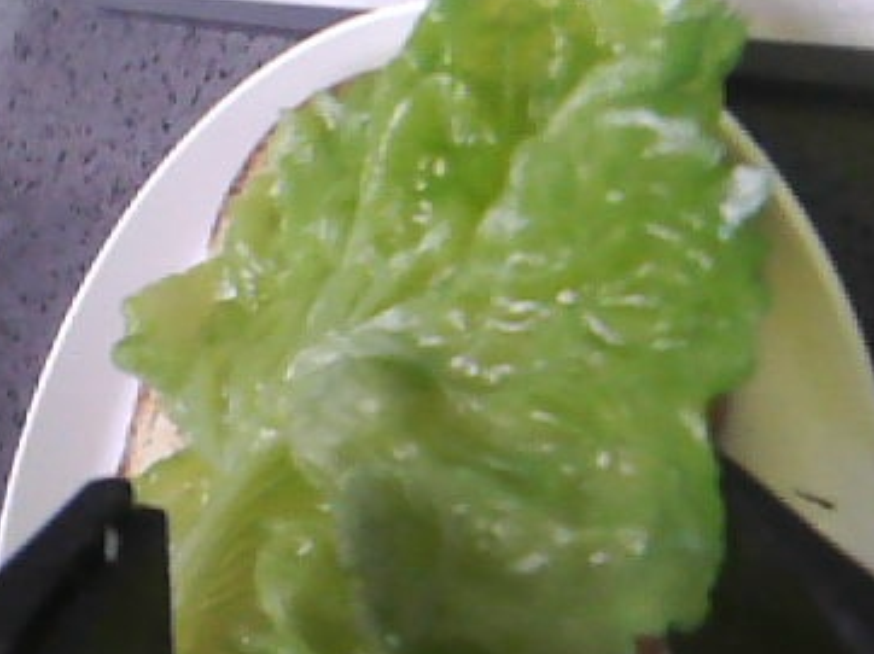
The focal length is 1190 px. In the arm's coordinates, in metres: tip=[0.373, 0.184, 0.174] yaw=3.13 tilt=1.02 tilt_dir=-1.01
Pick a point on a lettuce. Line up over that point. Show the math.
Lettuce: at (491, 334)
Going straight down, the gripper lands at: (416, 556)
Offset right in the picture: about 0.008 m
Offset up in the picture: about 0.022 m
Picture right, in the arm's axes = (cos(yaw), sin(yaw)) = (cos(3.13), sin(3.13)) = (-1.000, 0.012)
Picture up, in the arm's axes = (-sin(yaw), cos(yaw)) = (-0.012, -1.000)
Move = offset right * picture right + offset up * picture up = 0.008 * (-1.000, 0.012) + 0.022 * (-0.012, -1.000) = (-0.008, -0.022) m
New position = tip + move = (0.373, 0.184) + (-0.008, -0.022) = (0.365, 0.162) m
Distance to move = sqrt((-0.008)^2 + (-0.022)^2) = 0.023 m
Lined up already (within 0.02 m)? 0.023 >= 0.02, so no
